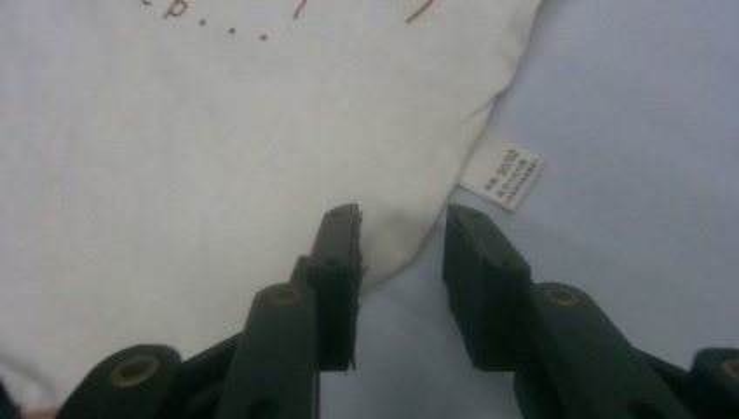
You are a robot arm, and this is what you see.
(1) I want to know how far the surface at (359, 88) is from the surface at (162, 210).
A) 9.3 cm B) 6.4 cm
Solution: A
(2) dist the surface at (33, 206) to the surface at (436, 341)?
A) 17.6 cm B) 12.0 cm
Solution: A
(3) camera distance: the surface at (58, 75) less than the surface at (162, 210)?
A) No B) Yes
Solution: A
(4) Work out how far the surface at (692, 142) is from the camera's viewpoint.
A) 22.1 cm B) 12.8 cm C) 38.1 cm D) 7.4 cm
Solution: B
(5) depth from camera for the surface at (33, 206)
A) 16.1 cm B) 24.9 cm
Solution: A
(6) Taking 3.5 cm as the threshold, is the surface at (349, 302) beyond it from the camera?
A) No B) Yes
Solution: B
